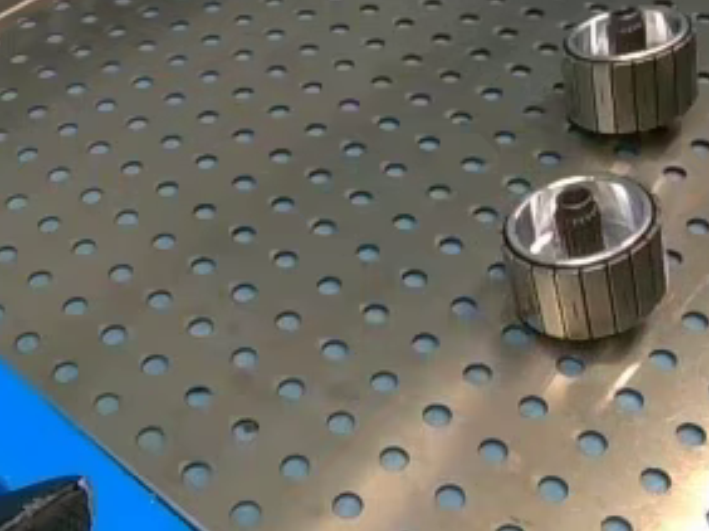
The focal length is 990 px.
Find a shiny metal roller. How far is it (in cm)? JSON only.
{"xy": [584, 247], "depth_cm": 23.4}
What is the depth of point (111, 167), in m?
0.306
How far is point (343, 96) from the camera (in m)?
0.321
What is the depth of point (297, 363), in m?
0.241
